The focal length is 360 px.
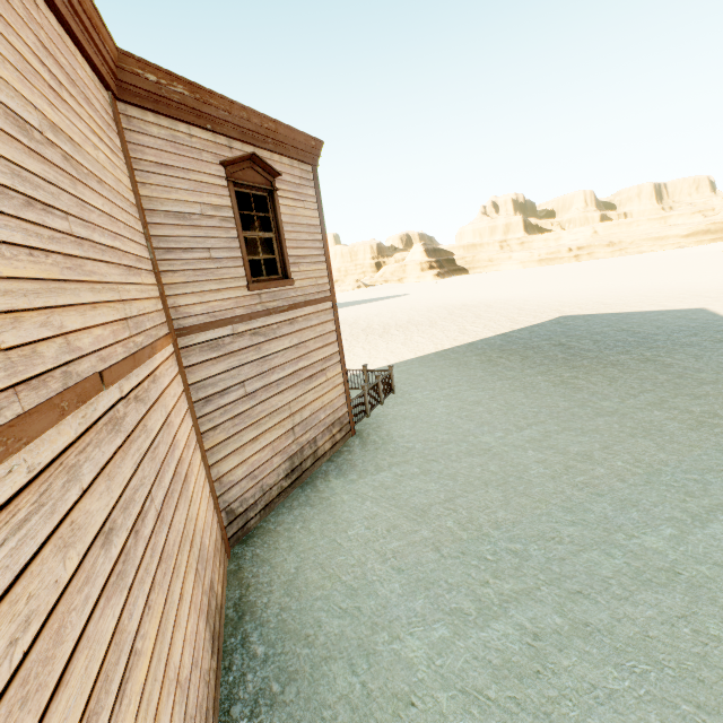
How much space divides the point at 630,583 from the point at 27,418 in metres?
6.19

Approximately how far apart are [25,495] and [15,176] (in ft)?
5.67

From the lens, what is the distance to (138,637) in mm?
2346

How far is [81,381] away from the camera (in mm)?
2248

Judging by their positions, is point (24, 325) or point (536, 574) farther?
point (536, 574)

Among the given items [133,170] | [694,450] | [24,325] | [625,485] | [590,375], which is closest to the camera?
[24,325]

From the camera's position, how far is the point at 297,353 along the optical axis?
760 centimetres

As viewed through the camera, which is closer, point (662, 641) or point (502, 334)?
point (662, 641)

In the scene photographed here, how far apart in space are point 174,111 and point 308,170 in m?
3.32

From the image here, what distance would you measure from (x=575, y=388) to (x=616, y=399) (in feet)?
4.03

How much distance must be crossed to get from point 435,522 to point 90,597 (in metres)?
5.09

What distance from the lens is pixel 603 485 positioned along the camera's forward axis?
638 centimetres

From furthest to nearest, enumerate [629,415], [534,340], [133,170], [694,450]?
[534,340] > [629,415] > [694,450] > [133,170]

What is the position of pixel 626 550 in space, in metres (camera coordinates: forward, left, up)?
(4.98, -3.65, -2.61)

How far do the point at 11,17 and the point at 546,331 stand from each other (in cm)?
2020

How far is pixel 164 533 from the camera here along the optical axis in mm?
3195

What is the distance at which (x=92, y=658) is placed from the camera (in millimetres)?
1825

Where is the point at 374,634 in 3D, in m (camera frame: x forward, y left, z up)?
(4.30, -0.15, -3.25)

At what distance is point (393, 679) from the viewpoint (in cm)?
380

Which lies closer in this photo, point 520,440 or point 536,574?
point 536,574

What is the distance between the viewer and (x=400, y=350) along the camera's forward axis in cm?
1878

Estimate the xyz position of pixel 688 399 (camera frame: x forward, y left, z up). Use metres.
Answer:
(9.16, -8.29, -0.96)

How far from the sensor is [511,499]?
6.32 metres
